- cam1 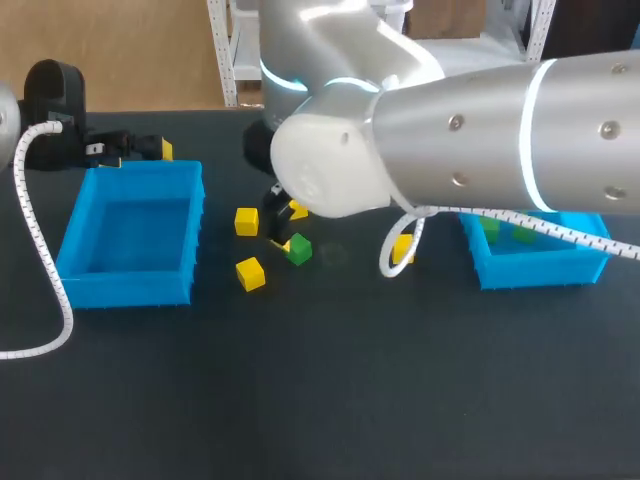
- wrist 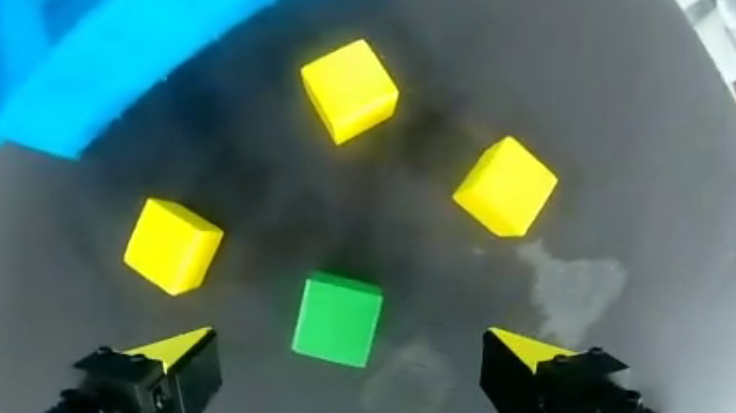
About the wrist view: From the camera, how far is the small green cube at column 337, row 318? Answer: 13.2 cm
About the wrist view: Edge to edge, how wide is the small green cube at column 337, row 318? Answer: 2.9 cm
